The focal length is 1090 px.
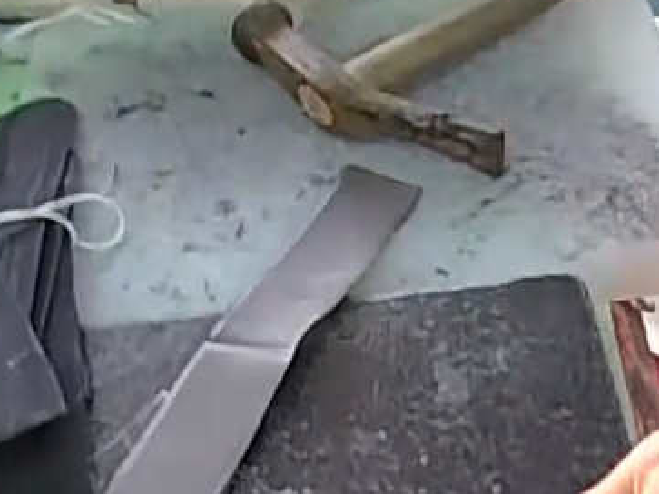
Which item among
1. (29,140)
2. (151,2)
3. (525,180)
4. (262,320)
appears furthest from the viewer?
(151,2)

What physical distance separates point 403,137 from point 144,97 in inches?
5.04

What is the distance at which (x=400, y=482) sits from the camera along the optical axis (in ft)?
1.137

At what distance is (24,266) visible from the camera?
41.2 cm

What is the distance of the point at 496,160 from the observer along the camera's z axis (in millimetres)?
433

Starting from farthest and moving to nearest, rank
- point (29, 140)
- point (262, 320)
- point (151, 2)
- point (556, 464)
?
point (151, 2) → point (29, 140) → point (262, 320) → point (556, 464)

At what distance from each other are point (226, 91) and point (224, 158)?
4.3cm

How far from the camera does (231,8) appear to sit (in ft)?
1.730

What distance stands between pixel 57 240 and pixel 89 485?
110 millimetres

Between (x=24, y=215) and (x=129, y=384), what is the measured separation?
90 millimetres

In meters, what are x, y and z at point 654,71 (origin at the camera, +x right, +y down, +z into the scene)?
(0.141, -0.076, 0.471)

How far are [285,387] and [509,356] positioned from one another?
0.254ft

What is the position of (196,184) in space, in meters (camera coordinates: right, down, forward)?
(-0.055, -0.026, 0.455)

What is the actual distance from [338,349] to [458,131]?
10.6cm

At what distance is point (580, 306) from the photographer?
1.270 ft

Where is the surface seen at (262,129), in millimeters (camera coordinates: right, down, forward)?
(-29, -51, 474)

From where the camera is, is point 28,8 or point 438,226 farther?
point 28,8

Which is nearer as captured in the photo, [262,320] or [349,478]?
[349,478]

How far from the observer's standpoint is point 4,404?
360 mm

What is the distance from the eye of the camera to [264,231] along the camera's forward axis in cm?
43.1

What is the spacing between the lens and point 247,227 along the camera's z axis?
43.4cm

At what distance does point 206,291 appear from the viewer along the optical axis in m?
0.413

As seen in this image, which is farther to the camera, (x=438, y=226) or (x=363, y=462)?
(x=438, y=226)
